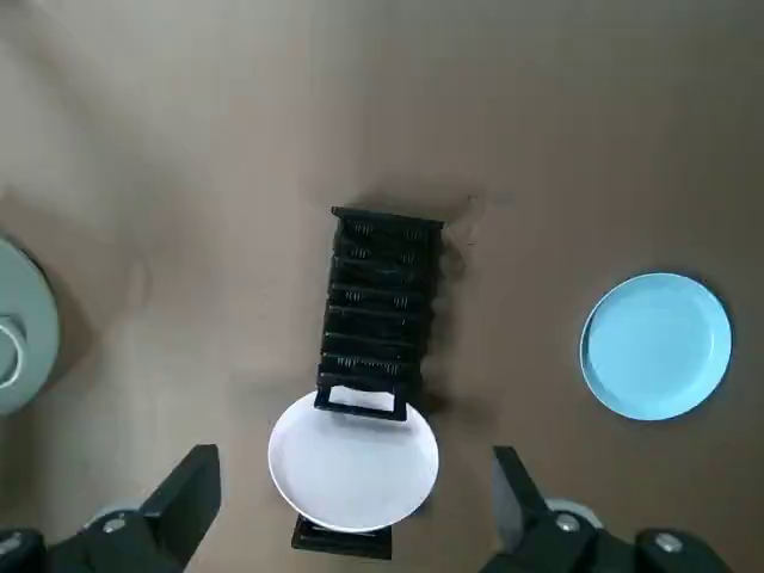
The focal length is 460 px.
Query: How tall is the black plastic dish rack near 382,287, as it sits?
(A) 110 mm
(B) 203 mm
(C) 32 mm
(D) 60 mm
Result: (D)
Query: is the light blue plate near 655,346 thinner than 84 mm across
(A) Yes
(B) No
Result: (B)
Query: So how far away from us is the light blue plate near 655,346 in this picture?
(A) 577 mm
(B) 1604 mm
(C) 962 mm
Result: (A)
